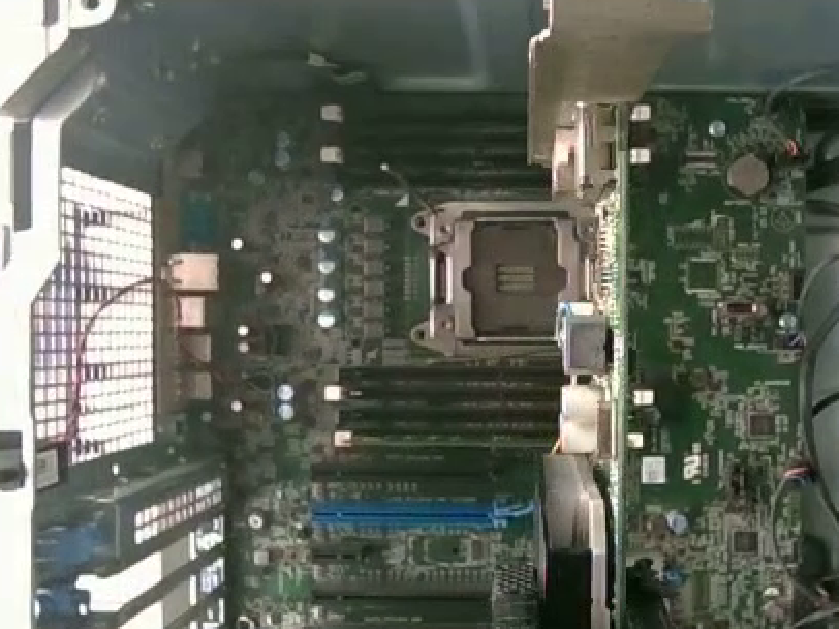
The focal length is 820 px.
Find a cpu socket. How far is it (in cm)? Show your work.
Pixel: (505, 259)
Edges: (502, 203), (502, 354)
Span in the image = 354 - 203 = 151 px
Real span: about 7.4 cm
Distance = focal length * real span / span in the image = 820 * 7.4 / 151 = 40.2 cm
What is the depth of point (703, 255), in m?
0.402
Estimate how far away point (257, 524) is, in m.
0.406
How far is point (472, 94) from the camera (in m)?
0.399
